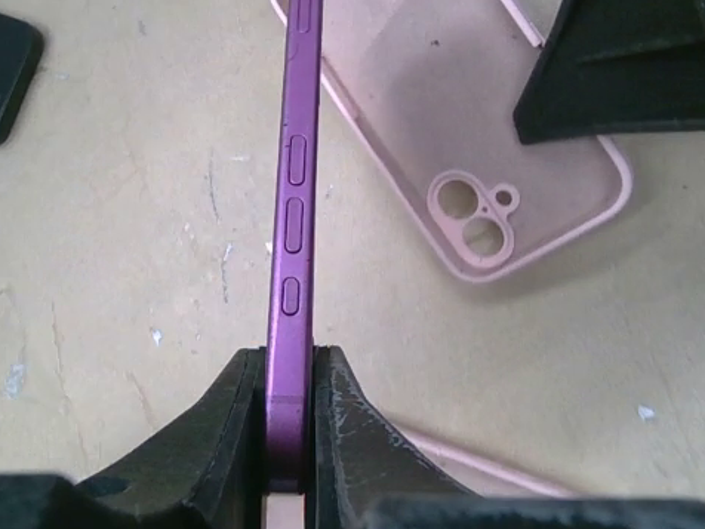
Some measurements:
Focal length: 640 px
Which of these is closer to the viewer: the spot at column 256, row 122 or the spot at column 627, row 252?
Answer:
The spot at column 627, row 252.
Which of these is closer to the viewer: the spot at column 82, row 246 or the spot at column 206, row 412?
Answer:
The spot at column 206, row 412.
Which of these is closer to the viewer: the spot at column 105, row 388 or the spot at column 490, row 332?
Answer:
The spot at column 490, row 332.
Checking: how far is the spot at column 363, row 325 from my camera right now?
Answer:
0.272m.
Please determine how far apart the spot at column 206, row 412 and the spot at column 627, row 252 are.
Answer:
0.196m.
